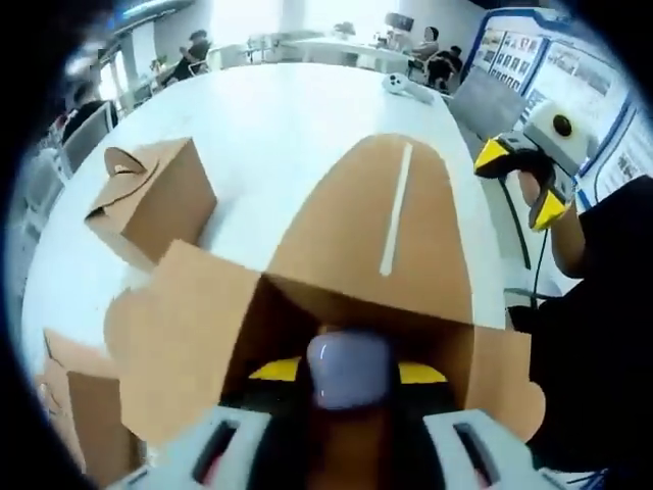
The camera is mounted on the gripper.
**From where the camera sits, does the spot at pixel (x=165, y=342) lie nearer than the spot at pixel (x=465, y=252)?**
Yes.

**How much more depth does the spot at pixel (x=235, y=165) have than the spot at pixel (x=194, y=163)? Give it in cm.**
8 centimeters.

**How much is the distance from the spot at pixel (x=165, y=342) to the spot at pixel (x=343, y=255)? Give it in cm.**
8 centimeters.

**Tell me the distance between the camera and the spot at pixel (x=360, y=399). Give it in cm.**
8 centimeters.

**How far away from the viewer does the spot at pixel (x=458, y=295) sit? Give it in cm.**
8 centimeters.

